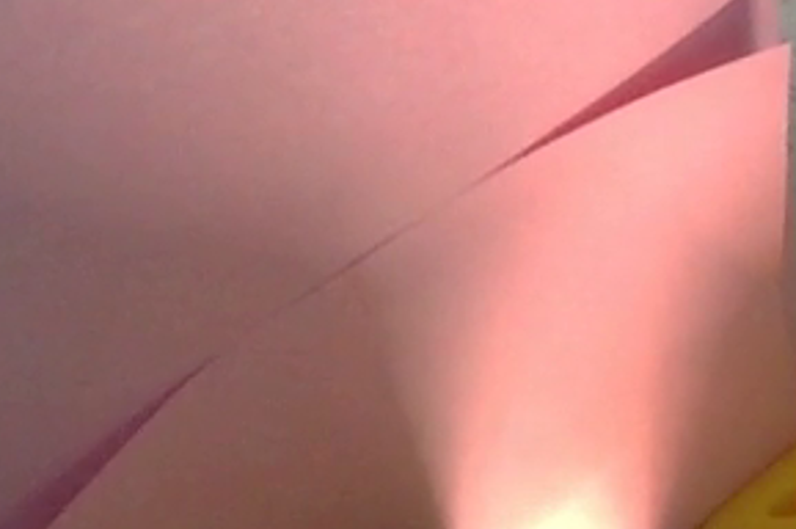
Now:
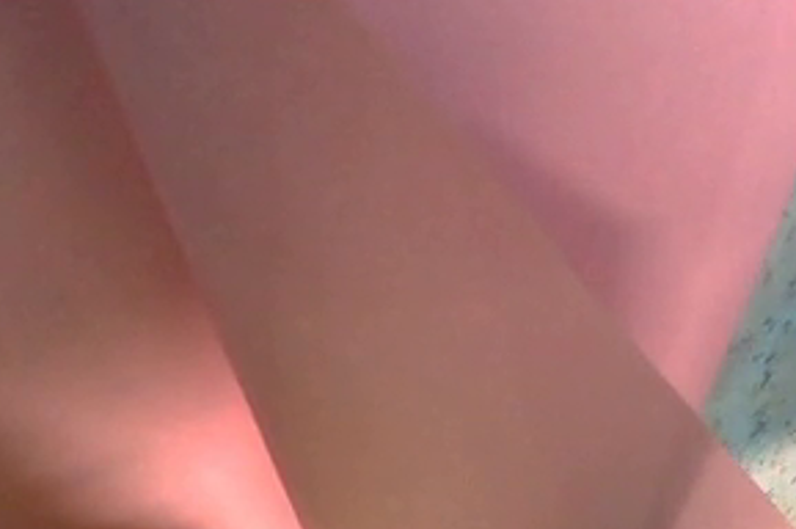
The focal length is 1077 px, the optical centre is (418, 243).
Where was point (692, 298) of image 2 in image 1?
out of view
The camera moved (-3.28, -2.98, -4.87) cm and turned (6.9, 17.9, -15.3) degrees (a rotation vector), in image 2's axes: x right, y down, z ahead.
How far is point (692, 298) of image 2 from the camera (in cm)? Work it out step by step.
Match in image 1: out of view, so can't triangulate
Estimated depth ≈ 12.0 cm
